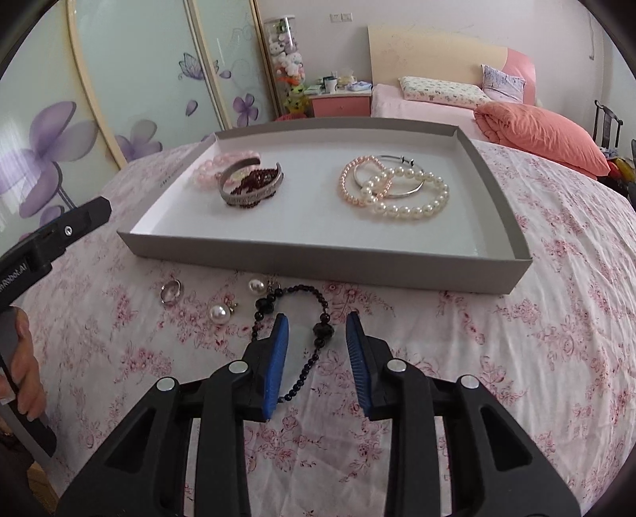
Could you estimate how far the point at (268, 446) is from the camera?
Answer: The point at (268, 446) sits about 93 mm away.
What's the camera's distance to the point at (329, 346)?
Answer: It's 125 mm away.
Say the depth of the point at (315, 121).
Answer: The point at (315, 121) sits about 266 mm away.
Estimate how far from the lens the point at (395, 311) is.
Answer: Estimated at 132 mm.
